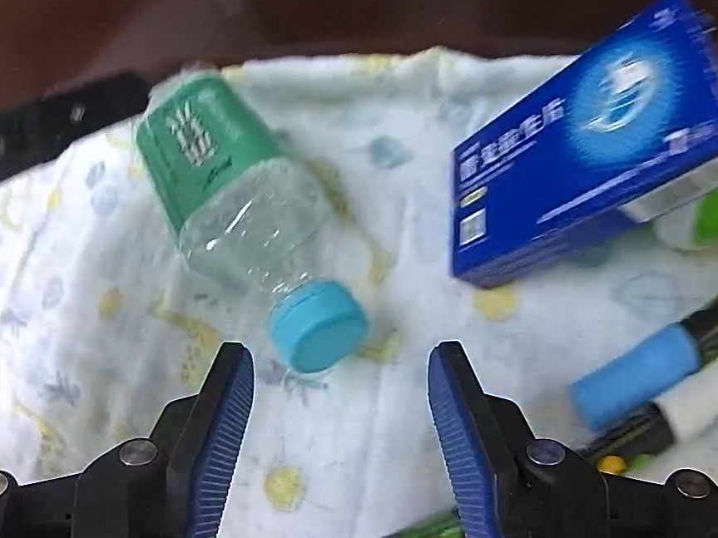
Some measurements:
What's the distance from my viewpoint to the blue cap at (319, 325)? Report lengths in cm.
It's roughly 14.8 centimeters from the lens.
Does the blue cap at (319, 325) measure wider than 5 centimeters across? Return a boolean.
false
